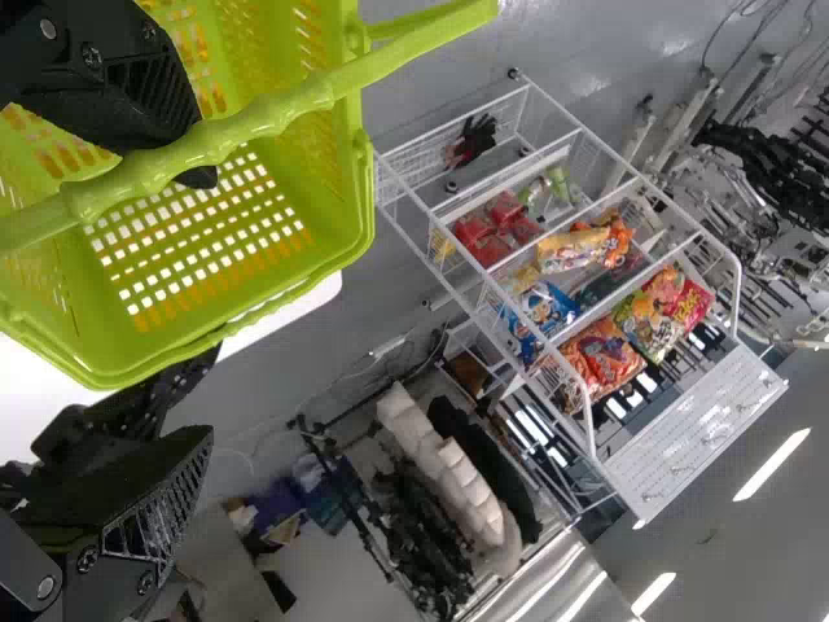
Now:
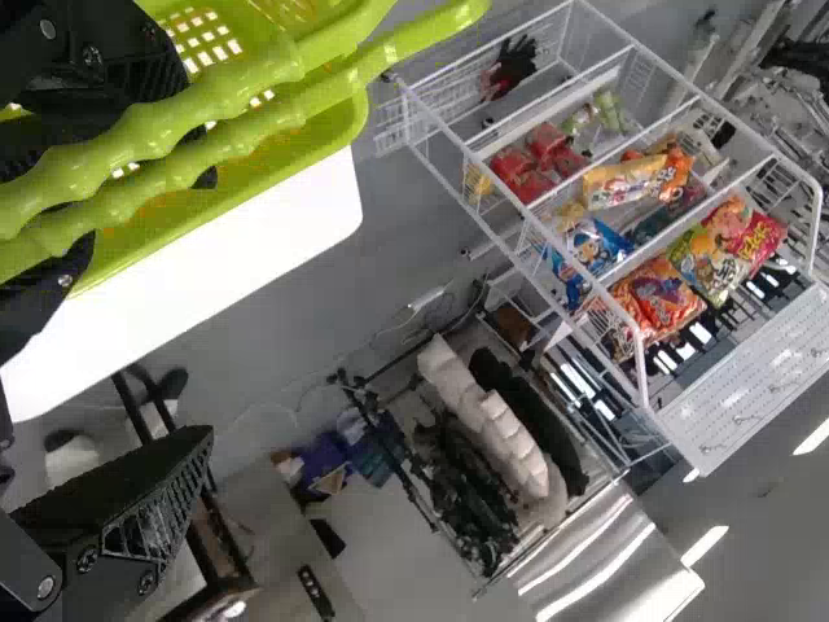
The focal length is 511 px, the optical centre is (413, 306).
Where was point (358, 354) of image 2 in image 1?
[318, 400]
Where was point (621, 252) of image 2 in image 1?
[570, 313]
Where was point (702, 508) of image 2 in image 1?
[651, 556]
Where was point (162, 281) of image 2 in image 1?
hidden
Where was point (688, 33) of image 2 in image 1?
[630, 113]
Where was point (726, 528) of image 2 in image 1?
[673, 574]
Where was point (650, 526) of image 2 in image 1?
[602, 574]
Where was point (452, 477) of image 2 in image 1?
[410, 526]
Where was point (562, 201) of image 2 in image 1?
[519, 265]
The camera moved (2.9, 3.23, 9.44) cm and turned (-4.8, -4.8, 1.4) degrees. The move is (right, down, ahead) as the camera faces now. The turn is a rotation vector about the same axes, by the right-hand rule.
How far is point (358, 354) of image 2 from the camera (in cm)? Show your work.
In image 1: (318, 400)
Lens distortion: small
Corrected for the turn = (318, 400) rotated by (4.8, 4.8, -1.4) degrees = (364, 357)
Shift in x = 364 - 358 = 6 px, too small to triangulate
Depth by eye ~ 325.4 cm
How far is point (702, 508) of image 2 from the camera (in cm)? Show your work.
In image 1: (651, 556)
Lens distortion: small
Corrected for the turn = (651, 556) rotated by (4.8, 4.8, -1.4) degrees = (701, 508)
Shift in x = 701 - 702 = -1 px, too small to triangulate
Depth by eye ~ 561.3 cm
